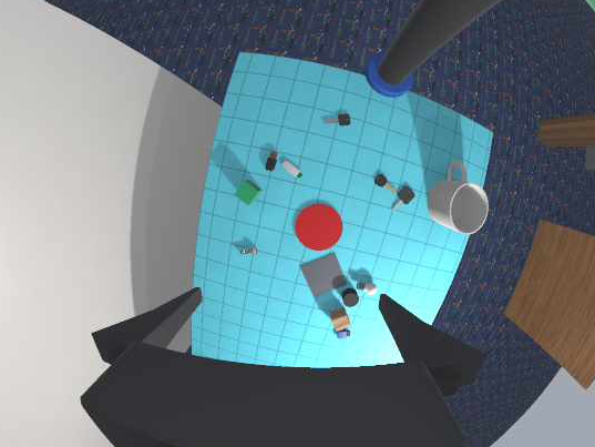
What's the range from the camera to the USB stick near (272, 161)? Answer in mm.

It's about 401 millimeters away.

I need to know if the coaster near (318, 226) is closer than 930 millimeters to the camera. Yes or no?

Yes

distance from camera to the bolt near (249, 251)? Answer in mm.

Depth: 437 millimeters.

